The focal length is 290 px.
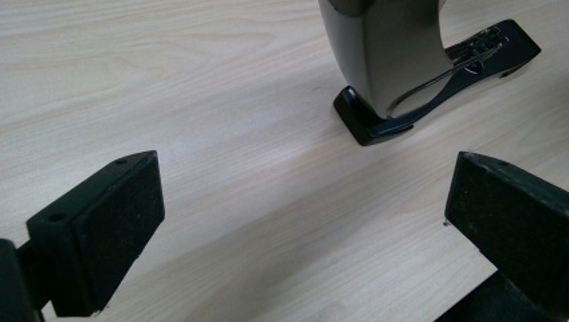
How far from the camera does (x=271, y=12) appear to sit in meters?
0.25

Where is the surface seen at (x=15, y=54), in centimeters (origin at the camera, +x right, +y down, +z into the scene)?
(-17.6, -7.0, 19.1)

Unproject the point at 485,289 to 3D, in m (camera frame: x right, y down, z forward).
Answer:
(0.138, 0.088, 0.196)

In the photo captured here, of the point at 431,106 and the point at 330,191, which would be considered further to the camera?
the point at 431,106

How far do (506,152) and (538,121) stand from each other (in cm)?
6.1

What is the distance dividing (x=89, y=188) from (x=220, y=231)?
0.370 feet

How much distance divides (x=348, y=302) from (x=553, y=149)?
0.791 ft

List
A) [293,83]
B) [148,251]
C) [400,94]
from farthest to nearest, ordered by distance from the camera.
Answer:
[293,83]
[148,251]
[400,94]

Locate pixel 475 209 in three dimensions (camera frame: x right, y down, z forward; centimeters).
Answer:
(5.3, 1.4, 8.0)

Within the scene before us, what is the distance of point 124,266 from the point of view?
0.242 feet

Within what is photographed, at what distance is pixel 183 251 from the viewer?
6.55 inches

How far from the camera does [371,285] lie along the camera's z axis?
18.1cm

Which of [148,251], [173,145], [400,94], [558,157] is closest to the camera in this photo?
[400,94]

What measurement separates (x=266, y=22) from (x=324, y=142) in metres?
0.12

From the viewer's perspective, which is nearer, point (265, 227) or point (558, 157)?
point (265, 227)

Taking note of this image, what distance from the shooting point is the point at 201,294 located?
0.16 meters

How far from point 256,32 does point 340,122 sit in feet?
0.33

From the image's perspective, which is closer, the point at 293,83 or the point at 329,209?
the point at 329,209

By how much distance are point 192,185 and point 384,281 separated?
5.34 inches

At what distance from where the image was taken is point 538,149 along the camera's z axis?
25.6 cm

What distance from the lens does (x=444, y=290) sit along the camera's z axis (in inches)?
7.47

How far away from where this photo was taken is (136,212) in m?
0.08

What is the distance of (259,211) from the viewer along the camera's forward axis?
184mm
